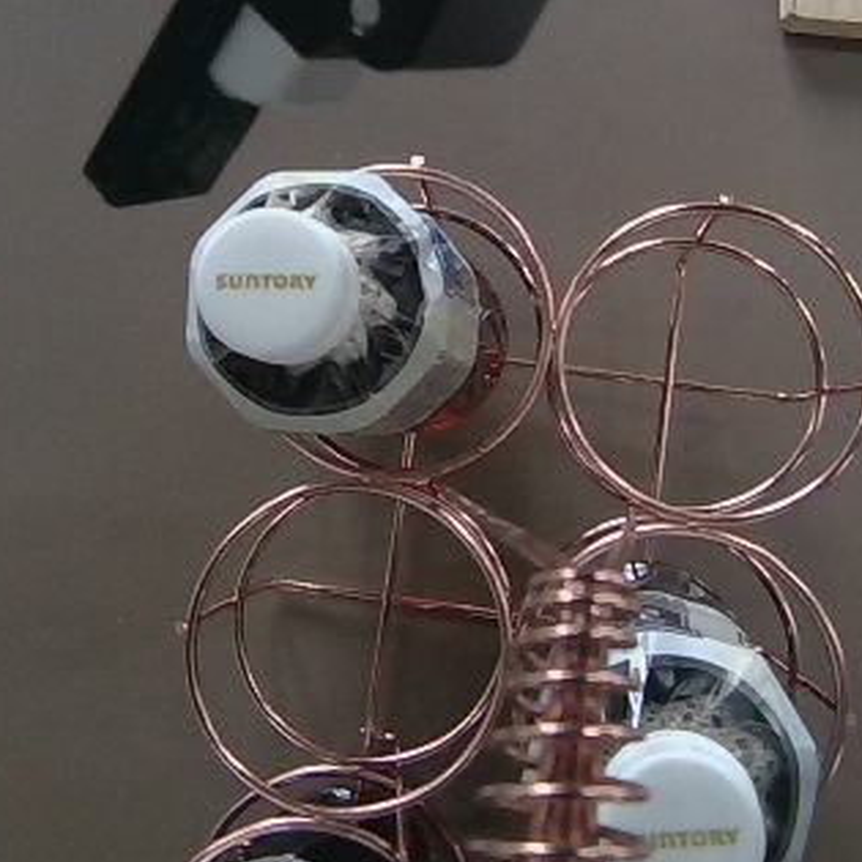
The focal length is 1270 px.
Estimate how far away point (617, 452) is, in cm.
46.4
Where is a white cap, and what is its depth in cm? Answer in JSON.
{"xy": [272, 275], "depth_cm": 25.7}
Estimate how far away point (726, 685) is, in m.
0.304
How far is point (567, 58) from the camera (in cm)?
49.3
